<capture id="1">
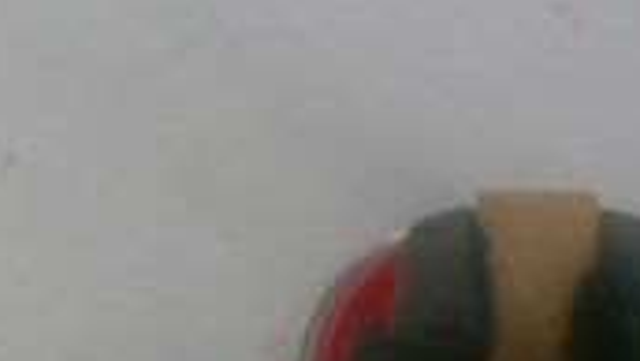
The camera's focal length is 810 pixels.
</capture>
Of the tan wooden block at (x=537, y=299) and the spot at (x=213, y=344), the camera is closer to the tan wooden block at (x=537, y=299).
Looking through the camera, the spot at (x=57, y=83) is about 20.4 centimeters away.
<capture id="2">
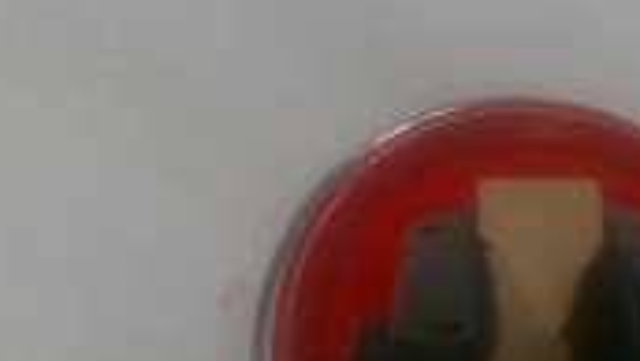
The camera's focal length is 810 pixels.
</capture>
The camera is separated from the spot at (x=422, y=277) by 8.8 centimeters.
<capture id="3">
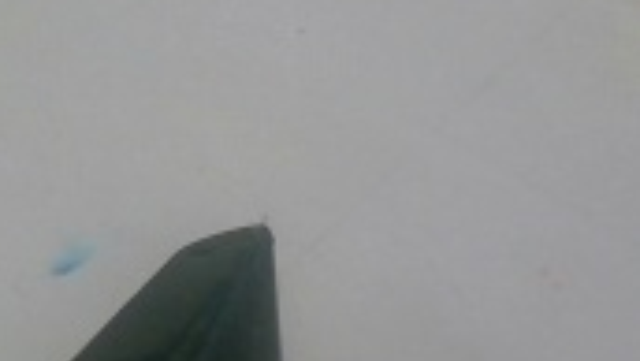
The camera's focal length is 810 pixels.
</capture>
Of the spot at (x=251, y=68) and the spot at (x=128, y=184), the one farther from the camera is the spot at (x=251, y=68).
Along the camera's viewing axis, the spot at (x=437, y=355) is 21.8 centimeters out.
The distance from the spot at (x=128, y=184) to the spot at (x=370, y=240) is 7.4 centimeters.
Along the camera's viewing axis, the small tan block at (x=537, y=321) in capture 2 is 9.3 centimeters out.
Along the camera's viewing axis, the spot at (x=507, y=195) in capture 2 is 9.8 centimeters out.
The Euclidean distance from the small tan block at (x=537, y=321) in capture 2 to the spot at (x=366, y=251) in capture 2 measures 3.0 centimeters.
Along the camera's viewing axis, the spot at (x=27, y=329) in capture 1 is 17.6 centimeters out.
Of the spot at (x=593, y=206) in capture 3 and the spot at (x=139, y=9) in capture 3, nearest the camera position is the spot at (x=593, y=206) in capture 3.
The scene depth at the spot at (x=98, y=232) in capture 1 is 18.6 centimeters.
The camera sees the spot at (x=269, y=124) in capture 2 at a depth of 14.1 centimeters.
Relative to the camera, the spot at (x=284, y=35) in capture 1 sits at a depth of 21.3 centimeters.
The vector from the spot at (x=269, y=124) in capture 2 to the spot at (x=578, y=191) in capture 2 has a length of 6.1 centimeters.
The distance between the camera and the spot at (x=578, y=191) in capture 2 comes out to 9.6 centimeters.
